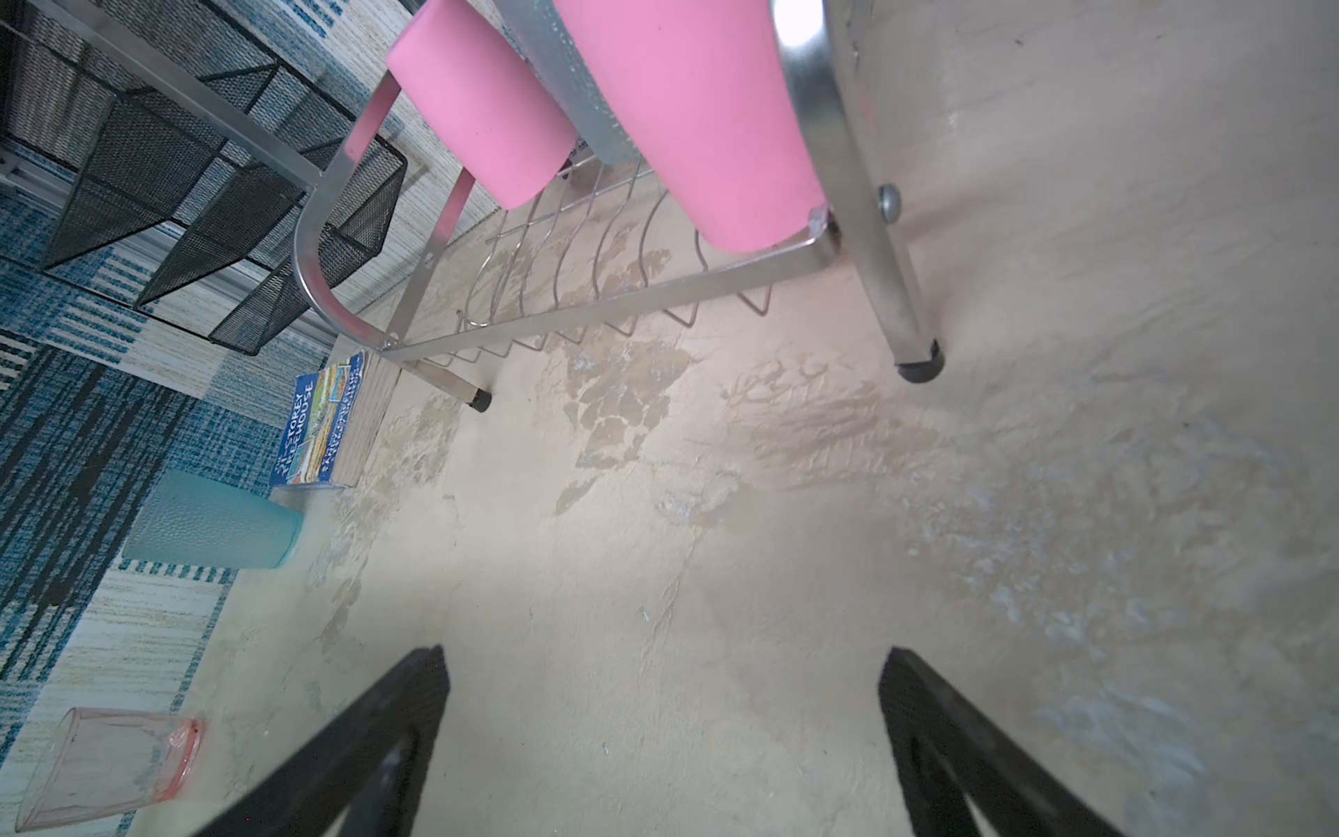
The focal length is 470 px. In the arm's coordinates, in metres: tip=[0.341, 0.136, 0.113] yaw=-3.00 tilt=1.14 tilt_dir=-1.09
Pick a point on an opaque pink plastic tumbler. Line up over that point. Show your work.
Opaque pink plastic tumbler: at (485, 106)
Going straight down, the gripper lands at: (824, 701)
Offset right in the image: about -0.114 m
Offset up in the image: about 0.300 m
Image right, in the arm's axes = (cos(yaw), sin(yaw)) = (cos(-3.00), sin(-3.00)) = (-0.990, -0.141)
Image up, in the arm's axes = (-sin(yaw), cos(yaw)) = (0.141, -0.990)
Move = offset right * image right + offset up * image up = -0.114 * (-0.990, -0.141) + 0.300 * (0.141, -0.990) = (0.155, -0.281) m
Target = tip + move = (0.341, 0.136) + (0.155, -0.281) = (0.496, -0.145) m
Distance to move = sqrt(0.155^2 + (-0.281)^2) = 0.321 m
Already lined up (within 0.02 m)? 0.321 >= 0.02, so no
